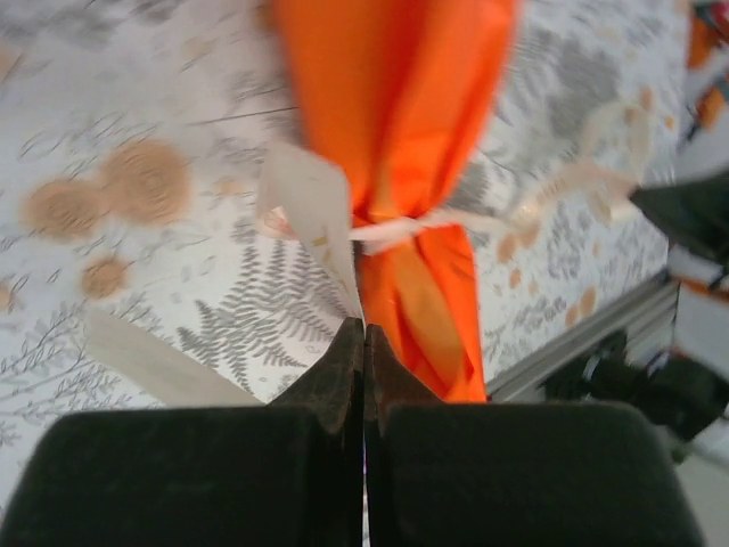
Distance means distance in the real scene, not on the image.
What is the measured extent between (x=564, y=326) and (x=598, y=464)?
571 millimetres

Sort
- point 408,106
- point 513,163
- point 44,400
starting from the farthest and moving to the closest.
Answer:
point 513,163, point 408,106, point 44,400

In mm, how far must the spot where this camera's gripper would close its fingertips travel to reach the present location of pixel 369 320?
159

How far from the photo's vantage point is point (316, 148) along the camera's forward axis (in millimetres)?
284

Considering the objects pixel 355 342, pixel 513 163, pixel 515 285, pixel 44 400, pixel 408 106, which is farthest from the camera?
pixel 515 285

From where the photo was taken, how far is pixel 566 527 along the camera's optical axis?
28 mm

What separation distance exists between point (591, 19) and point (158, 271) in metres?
0.49

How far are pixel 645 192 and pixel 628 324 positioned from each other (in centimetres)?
38.3

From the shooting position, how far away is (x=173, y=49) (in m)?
0.24

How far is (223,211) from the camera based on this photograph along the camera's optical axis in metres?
0.27

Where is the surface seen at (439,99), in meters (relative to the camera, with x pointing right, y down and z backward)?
(0.051, -0.112, -0.285)

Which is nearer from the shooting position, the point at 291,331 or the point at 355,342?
the point at 355,342

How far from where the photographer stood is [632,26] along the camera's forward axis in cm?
51.9

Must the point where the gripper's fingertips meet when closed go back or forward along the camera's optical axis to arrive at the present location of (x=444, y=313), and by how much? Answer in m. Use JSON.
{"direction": "forward", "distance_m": 0.147}

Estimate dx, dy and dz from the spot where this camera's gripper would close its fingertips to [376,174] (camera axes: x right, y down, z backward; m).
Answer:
(0.009, -0.082, -0.136)

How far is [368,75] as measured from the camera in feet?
0.87

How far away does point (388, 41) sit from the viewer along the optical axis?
0.871ft

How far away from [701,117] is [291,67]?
714mm

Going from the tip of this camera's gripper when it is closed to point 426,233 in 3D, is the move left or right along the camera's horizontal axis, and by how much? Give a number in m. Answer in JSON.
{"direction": "right", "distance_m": 0.045}

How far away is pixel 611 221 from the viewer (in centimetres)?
57.2

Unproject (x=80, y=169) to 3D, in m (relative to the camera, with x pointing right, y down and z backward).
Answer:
(-0.140, -0.053, -0.221)

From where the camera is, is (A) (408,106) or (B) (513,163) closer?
(A) (408,106)

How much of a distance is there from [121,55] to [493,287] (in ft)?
1.18

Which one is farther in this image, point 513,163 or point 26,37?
point 513,163

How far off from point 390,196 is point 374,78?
7.3cm

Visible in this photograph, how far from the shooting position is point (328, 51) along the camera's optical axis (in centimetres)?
25.3

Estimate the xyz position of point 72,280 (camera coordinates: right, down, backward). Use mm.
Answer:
(-148, 3, -227)
